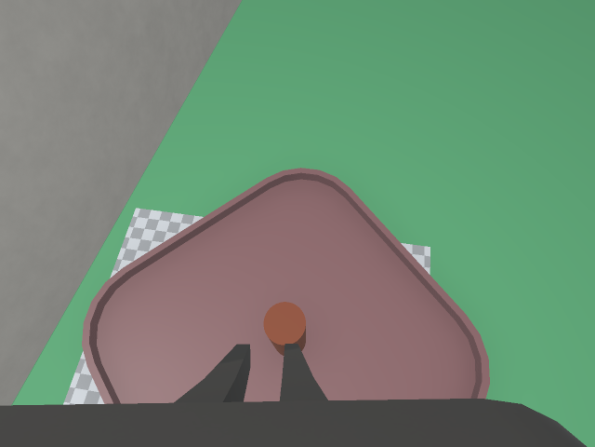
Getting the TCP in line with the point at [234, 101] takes 5.8 cm left and 17.2 cm up.
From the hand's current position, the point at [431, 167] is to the right.
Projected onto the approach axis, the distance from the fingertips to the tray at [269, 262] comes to 21.2 cm.
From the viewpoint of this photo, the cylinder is 24.6 cm away.
